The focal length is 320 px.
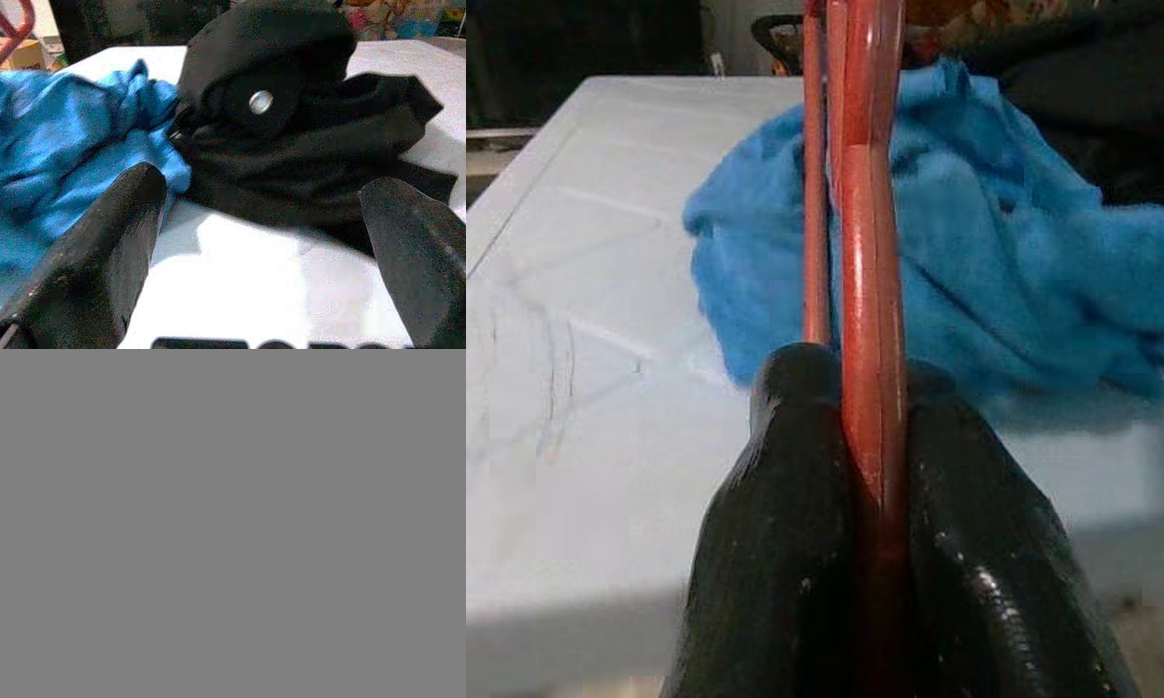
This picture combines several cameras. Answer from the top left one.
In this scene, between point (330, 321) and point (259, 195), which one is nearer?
point (330, 321)

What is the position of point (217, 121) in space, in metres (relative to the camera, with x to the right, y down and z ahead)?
(-0.010, -0.036, 0.213)

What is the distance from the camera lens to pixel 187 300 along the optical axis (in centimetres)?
15.8

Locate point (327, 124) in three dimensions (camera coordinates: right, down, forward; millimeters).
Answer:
(59, -31, 195)

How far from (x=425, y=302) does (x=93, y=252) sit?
0.071m

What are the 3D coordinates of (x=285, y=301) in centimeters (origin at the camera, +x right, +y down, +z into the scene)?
(2.5, 6.2, 15.4)

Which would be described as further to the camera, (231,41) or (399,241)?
(231,41)

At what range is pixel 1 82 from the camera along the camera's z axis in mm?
189

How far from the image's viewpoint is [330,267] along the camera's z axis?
168mm

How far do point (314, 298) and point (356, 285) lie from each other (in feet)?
0.076

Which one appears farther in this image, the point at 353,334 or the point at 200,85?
the point at 200,85

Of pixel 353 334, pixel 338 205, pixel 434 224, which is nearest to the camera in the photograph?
pixel 434 224

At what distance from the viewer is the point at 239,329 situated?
0.470 feet

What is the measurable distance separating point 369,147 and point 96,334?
0.172 metres

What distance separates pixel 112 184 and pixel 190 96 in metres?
0.145

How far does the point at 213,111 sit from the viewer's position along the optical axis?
202mm

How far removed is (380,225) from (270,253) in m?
0.094

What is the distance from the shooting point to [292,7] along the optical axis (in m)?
0.200

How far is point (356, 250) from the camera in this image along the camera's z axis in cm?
17.5

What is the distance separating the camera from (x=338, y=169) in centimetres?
18.5

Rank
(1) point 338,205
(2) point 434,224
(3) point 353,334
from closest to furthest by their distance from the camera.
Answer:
(2) point 434,224 < (3) point 353,334 < (1) point 338,205

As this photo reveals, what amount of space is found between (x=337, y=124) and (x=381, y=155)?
0.032 m

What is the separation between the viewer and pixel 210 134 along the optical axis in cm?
21.7
